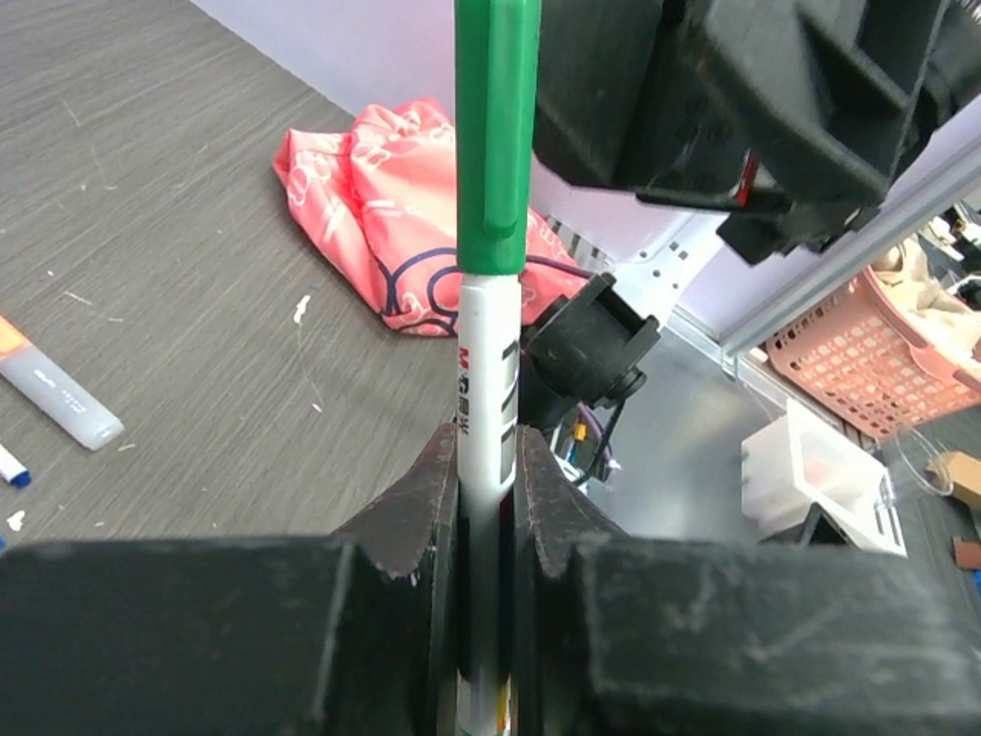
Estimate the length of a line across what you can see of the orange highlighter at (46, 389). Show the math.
Real size ≈ 2.2 cm
Edges: (36, 402), (63, 371)
Size in the image = sqrt((63 - 36)^2 + (402 - 371)^2) = 41 px
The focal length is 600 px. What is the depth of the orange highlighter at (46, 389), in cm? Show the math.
Distance = focal length * real size / size in the image = 600 * 2.2 / 41 = 32.2 cm
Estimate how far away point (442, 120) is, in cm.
61.1
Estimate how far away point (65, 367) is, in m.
0.367
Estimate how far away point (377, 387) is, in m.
0.480
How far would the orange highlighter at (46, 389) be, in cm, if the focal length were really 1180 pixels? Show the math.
Distance = focal length * real size / size in the image = 1180 * 2.2 / 41 = 63.3 cm
